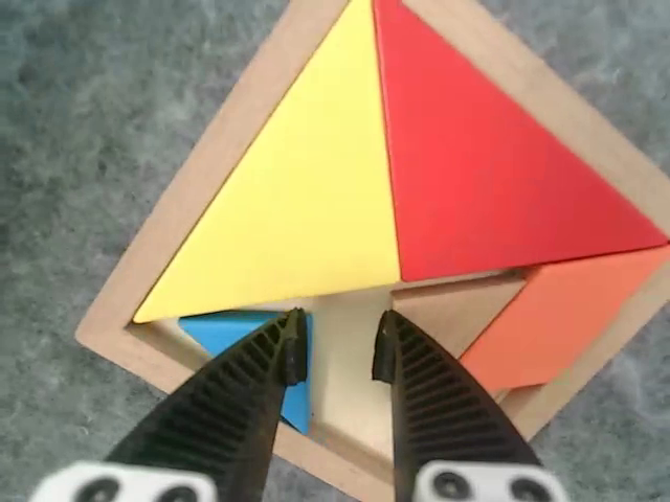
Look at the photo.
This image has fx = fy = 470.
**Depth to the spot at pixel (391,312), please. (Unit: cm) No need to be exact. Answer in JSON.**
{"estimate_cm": 12}

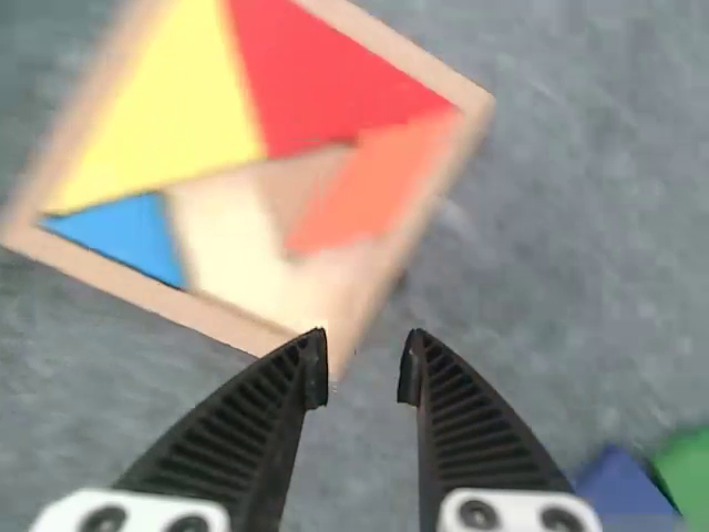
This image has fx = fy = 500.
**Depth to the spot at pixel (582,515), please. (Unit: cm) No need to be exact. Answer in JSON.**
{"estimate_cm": 7}

